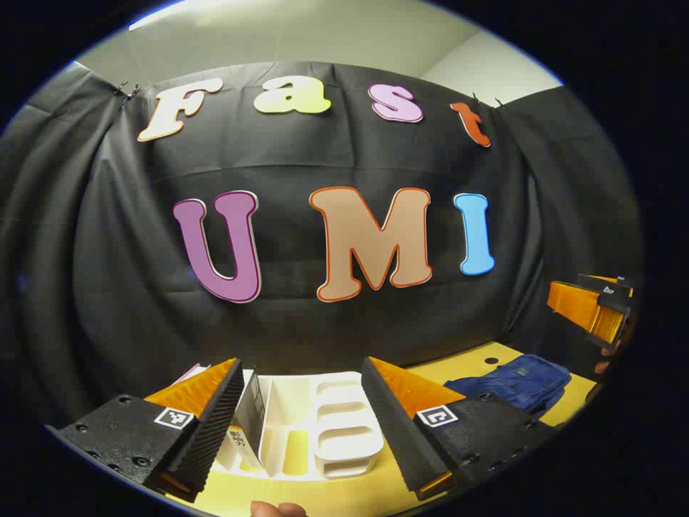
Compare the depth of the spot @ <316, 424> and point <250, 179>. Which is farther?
Point <250, 179>.
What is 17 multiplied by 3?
17 multiplied by 3 is 51.
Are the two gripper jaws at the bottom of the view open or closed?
Open
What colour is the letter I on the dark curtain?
Light blue
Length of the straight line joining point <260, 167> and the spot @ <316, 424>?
65.5 cm.
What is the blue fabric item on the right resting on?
The blue fabric item is resting on a yellowish surface.
